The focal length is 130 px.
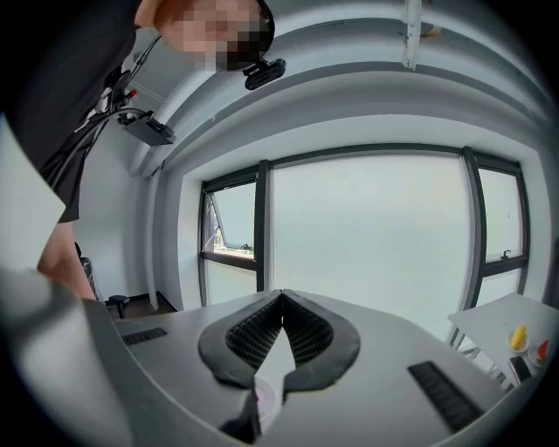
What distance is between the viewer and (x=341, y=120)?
21.83 inches

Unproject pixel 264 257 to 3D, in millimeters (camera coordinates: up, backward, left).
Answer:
(-259, -969, 133)

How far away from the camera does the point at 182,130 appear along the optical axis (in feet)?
2.462

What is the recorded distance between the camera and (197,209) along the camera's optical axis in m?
1.354

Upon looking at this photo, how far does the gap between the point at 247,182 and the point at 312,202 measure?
606mm

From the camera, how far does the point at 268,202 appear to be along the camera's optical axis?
102.4cm

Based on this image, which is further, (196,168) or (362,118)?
(196,168)

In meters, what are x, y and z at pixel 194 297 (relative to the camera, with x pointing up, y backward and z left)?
(-0.859, -1.238, 1.008)

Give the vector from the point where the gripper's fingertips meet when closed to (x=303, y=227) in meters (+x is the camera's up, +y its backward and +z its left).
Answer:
(0.018, -0.853, -0.165)

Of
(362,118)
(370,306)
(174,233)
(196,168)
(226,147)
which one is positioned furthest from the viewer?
(174,233)

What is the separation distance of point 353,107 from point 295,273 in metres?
1.123

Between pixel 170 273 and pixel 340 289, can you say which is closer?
pixel 340 289

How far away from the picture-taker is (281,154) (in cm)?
93.3

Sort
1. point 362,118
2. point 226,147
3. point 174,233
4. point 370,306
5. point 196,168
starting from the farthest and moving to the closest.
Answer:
point 174,233 → point 196,168 → point 226,147 → point 370,306 → point 362,118

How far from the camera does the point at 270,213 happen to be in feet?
3.401

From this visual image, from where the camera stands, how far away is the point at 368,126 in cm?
55.5

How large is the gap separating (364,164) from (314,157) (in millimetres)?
364

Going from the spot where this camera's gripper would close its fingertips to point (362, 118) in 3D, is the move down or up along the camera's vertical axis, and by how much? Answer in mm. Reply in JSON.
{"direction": "up", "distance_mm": 587}

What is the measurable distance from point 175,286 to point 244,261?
99.1cm

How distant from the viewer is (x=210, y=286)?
1366 mm

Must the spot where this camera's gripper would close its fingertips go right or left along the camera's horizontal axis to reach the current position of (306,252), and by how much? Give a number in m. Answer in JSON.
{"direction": "right", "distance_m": 0.183}

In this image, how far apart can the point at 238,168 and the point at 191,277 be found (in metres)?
1.272

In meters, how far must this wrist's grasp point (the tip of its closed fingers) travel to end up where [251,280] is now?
1.149

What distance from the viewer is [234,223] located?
4.686 ft

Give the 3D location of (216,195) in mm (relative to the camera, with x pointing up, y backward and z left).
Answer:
(331, -1470, 788)

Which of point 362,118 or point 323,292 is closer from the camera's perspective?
point 362,118

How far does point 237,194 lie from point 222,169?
0.934 feet
